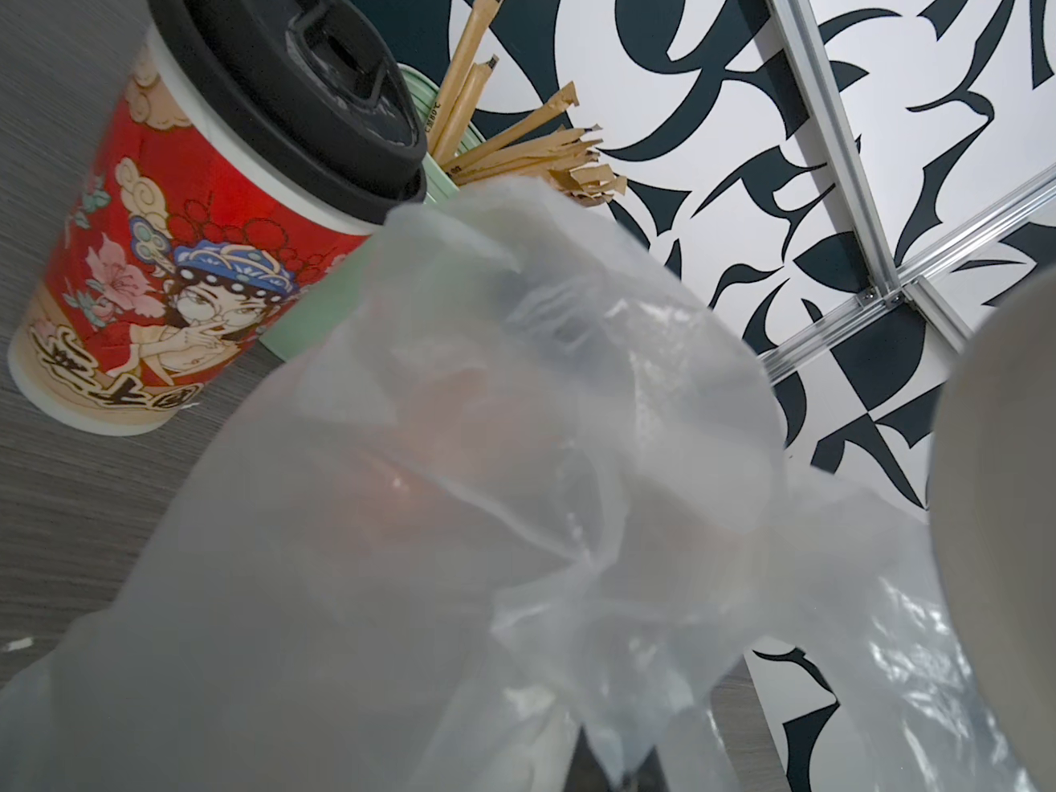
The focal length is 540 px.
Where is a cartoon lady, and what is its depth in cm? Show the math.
Position in the image: (228, 288)
Endpoints: (163, 287), (231, 358)
Size in the image = sqrt((231 - 163)^2 + (358 - 287)^2) = 98 px
Actual size: about 3.5 cm
Distance = focal length * actual size / size in the image = 540 * 3.5 / 98 = 19.3 cm
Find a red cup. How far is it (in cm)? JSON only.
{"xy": [217, 214], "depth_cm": 16.7}
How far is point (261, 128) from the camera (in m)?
0.150
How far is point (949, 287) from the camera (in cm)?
80.0
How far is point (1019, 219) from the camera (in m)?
0.770
